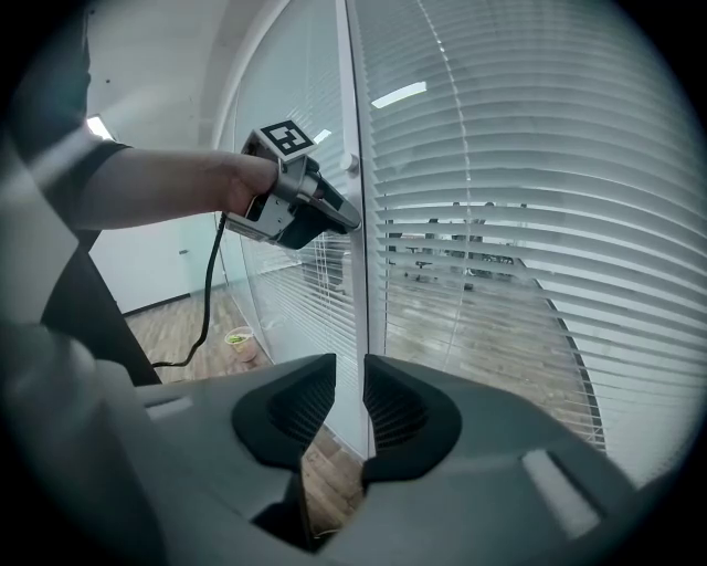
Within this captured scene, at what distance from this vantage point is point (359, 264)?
11.87 inches

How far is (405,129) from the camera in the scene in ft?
0.65

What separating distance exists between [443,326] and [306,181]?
281 mm

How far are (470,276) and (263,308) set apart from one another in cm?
93.6

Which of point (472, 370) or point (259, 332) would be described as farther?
point (259, 332)

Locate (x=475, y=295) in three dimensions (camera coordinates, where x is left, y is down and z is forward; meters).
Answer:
(-0.161, 0.025, 0.196)

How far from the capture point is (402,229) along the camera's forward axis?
24.7 centimetres

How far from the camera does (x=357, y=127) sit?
22.5 centimetres

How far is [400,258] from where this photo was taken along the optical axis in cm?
26.0

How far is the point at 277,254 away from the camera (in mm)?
529

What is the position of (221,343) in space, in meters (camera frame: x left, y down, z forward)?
(1.233, 0.605, 1.219)

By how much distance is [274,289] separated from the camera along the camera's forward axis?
0.63 m

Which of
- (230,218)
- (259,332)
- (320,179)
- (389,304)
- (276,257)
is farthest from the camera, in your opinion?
(259,332)

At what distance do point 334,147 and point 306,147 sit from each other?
12.8 cm

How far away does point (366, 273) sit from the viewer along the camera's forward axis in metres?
0.30

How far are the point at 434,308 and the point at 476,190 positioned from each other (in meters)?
0.18

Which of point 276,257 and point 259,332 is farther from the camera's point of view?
point 259,332

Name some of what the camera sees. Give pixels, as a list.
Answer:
- black cable (208,297)
